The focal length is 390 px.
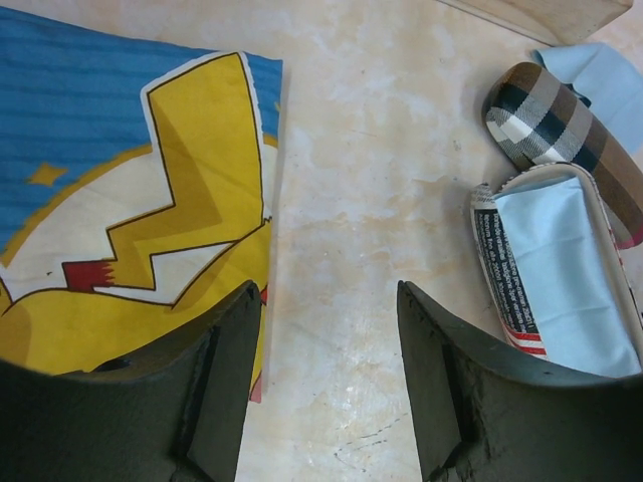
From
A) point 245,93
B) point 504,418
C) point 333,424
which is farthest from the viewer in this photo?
point 333,424

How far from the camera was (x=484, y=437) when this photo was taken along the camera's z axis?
0.218 ft

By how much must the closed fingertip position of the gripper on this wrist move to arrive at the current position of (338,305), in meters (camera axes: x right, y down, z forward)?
(0.006, 0.020, 0.091)

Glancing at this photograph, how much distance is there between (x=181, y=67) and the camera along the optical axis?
0.669 feet

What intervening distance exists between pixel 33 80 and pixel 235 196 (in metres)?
0.110

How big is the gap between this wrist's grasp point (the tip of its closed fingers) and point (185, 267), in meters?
0.089

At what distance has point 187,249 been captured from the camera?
7.86 inches

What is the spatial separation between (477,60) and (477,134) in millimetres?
57

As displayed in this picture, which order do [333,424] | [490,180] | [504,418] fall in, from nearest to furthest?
[504,418]
[333,424]
[490,180]

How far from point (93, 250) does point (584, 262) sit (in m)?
0.288

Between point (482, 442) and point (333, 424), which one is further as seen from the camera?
point (333, 424)

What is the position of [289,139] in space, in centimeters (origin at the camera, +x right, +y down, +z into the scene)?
(-2.3, -6.3, 24.1)

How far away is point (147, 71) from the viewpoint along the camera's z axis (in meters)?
0.201

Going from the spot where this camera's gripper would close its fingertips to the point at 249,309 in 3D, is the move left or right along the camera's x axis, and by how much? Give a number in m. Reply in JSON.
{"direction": "left", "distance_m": 0.027}

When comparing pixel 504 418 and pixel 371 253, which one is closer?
pixel 504 418

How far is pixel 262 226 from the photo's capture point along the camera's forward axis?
0.694 feet

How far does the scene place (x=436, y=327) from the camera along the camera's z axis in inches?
3.86

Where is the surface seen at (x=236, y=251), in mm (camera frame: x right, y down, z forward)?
(-47, 5, 205)

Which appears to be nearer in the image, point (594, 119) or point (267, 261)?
point (267, 261)

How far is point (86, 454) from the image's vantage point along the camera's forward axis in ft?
0.165

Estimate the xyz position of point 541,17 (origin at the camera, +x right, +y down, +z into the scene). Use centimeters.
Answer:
(15.6, -16.3, 28.2)

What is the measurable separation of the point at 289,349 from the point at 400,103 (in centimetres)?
17.6

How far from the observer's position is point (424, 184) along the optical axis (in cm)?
26.6

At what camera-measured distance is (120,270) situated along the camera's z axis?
193mm

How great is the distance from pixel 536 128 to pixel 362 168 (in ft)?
0.378

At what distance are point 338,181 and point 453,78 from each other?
0.393 ft

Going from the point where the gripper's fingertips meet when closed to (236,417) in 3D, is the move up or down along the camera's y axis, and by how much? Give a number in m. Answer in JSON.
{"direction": "down", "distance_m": 0.032}
